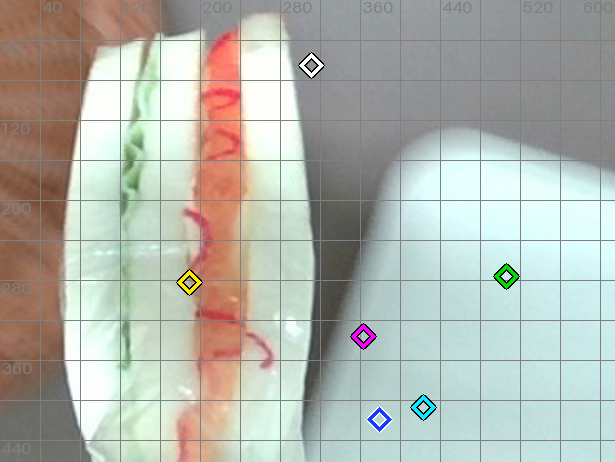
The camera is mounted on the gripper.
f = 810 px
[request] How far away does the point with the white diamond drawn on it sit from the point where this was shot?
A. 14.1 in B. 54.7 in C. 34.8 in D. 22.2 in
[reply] A. 14.1 in
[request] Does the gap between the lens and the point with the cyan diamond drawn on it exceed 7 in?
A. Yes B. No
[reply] A. Yes
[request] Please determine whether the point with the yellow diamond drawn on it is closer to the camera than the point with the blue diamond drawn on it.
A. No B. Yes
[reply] B. Yes
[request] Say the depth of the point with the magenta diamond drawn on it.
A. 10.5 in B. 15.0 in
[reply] B. 15.0 in
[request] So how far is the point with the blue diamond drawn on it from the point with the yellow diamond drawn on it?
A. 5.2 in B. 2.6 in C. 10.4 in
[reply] C. 10.4 in
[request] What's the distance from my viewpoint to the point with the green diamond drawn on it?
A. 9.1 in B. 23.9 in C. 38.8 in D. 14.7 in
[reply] D. 14.7 in
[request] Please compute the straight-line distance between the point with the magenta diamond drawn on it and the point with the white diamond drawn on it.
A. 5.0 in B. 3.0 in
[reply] A. 5.0 in
